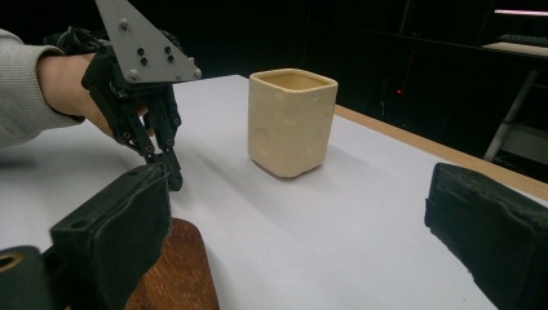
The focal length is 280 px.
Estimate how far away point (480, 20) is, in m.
1.27
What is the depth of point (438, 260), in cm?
24.2
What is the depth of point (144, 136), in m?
0.26
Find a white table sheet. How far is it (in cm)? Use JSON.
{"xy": [321, 240], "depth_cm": 25.6}
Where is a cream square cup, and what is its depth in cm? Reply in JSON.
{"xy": [291, 93], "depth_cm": 27.7}
